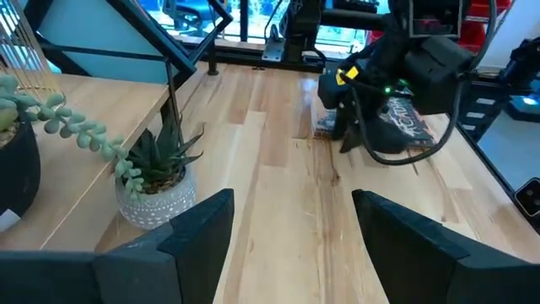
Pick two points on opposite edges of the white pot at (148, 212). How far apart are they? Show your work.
Actual span ≈ 8.9 cm
Edges: (120, 206), (195, 192)
Span in the image = √((195 − 120)² + (206 − 192)²) = 76 px
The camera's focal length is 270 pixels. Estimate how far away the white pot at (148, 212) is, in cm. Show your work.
Distance = focal length × actual span / span in the image = 270 × 8.9 / 76 = 31.6 cm
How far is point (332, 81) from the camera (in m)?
0.399
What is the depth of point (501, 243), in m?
0.373
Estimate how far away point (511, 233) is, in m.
0.387
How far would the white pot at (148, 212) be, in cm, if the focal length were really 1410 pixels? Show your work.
Distance = focal length × actual span / span in the image = 1410 × 8.9 / 76 = 165.1 cm
